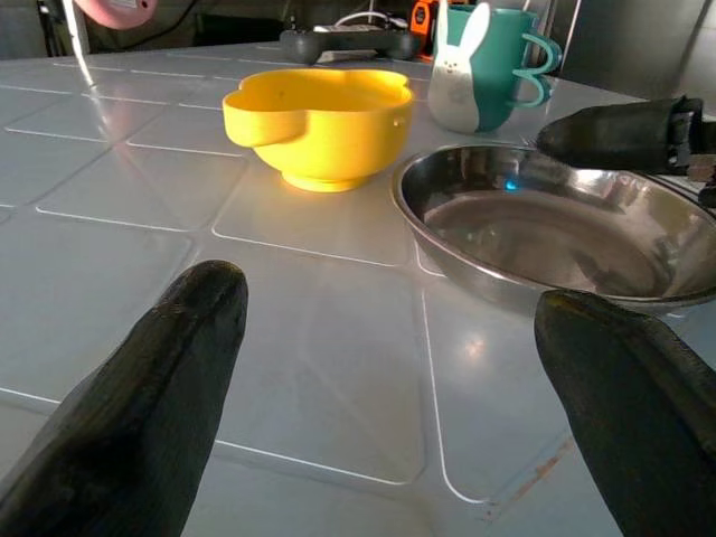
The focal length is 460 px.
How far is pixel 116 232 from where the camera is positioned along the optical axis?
23.4 cm

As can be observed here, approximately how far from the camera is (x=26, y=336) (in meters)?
0.169

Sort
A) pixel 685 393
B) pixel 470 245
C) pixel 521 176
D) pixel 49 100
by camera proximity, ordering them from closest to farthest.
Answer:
pixel 685 393 → pixel 470 245 → pixel 521 176 → pixel 49 100

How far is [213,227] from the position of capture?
24.1 cm

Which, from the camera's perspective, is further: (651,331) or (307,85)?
(307,85)

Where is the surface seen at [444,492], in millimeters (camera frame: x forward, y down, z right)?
(127, 63, 23)

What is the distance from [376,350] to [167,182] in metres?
0.190

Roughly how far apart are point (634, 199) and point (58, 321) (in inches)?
11.52

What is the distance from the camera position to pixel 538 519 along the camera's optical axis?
123 millimetres

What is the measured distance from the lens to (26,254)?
0.214 metres

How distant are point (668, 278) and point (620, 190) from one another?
6.8 cm

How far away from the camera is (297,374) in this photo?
0.160 meters

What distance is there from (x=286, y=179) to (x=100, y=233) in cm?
11.2

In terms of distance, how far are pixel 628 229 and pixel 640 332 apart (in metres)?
0.214

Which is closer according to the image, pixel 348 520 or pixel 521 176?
pixel 348 520

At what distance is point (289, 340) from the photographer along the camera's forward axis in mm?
174

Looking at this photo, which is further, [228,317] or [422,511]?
[422,511]

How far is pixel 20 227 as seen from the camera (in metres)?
0.234

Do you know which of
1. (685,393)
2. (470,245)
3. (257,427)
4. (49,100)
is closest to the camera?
(685,393)

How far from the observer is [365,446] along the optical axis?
0.452 ft

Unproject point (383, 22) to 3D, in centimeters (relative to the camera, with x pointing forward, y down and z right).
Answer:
(73.4, -39.6, 3.5)

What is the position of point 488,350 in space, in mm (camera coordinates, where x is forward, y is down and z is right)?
(176, 32, 49)

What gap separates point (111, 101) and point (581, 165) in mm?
417
